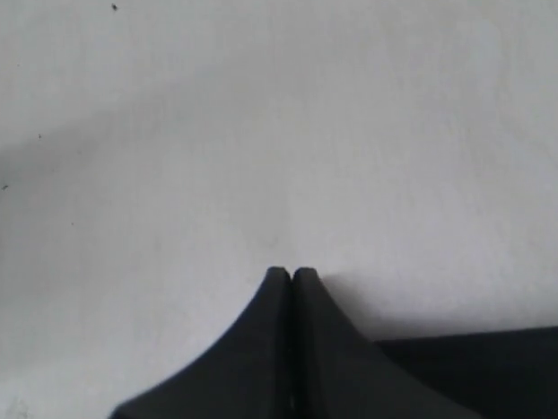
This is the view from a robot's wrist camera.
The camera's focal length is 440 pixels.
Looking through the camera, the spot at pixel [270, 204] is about 14.3 centimetres away.
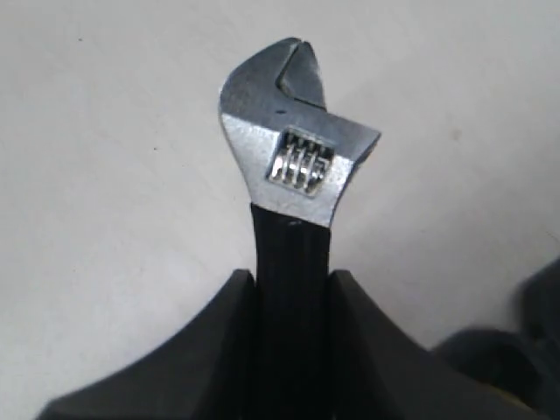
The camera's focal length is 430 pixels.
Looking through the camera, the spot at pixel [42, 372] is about 19.1 centimetres away.
